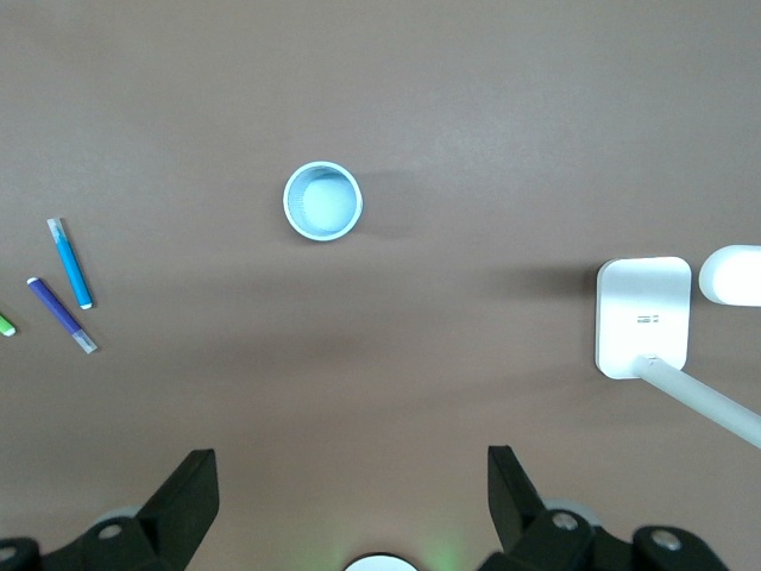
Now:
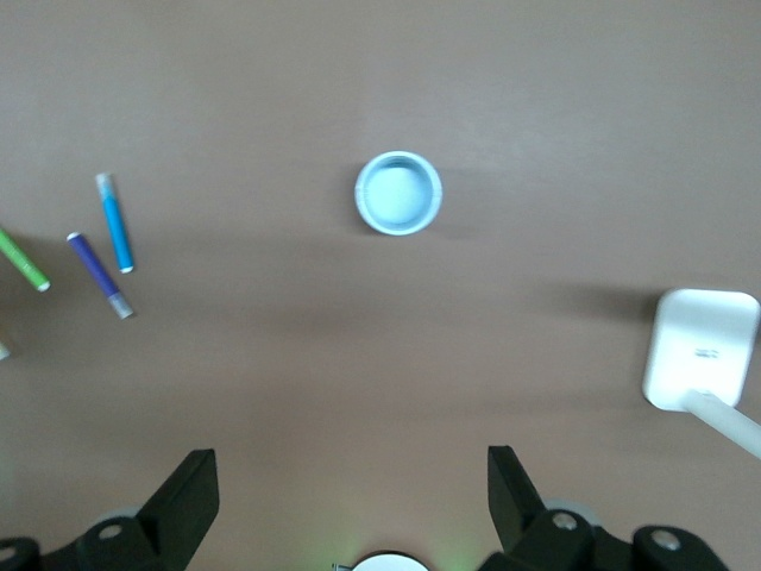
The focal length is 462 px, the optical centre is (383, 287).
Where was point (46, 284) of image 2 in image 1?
[12, 330]
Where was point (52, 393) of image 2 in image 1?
[30, 435]
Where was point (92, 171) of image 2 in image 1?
[43, 217]
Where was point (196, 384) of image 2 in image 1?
[166, 409]
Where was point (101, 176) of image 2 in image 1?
[52, 220]
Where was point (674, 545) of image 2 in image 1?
on the gripper
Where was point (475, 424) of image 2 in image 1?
[438, 416]
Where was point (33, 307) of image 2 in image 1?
[4, 353]
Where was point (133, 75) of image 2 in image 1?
[71, 123]
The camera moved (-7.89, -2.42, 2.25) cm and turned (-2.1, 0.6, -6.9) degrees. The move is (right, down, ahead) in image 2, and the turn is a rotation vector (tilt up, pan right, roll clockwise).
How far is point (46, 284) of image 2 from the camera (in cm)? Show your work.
Match in image 1: (12, 330)
Lens distortion: small
With the camera's turn undone = (12, 330) rotated by (2.1, -0.6, 6.9) degrees = (3, 268)
Parallax in x = 3 - 46 = -43 px
Pixels from centre = 3 - 383 = -380 px
Depth = (focal length * move right - pixels from centre * move ahead) / parallax = (462 * (-7.89) - (-380) * 2.25) / (-43) = (-3645.18 - (-855)) / (-43) = -2790.18 / (-43) = 64.9 cm
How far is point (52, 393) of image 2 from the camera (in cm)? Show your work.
Match in image 1: (30, 435)
Lens distortion: small
With the camera's turn undone = (30, 435) rotated by (2.1, -0.6, 6.9) degrees = (11, 374)
Parallax in x = 11 - 52 = -41 px
Pixels from centre = 11 - 383 = -372 px
Depth = (focal length * move right - pixels from centre * move ahead) / parallax = (462 * (-7.89) - (-372) * 2.25) / (-41) = (-3645.18 - (-837)) / (-41) = -2808.18 / (-41) = 68.5 cm
